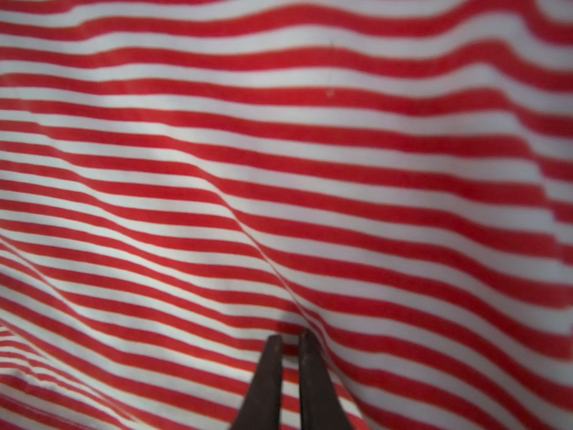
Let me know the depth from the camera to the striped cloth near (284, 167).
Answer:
8.2 centimeters
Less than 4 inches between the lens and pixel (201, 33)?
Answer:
yes
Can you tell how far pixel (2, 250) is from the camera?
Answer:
13.1 centimeters
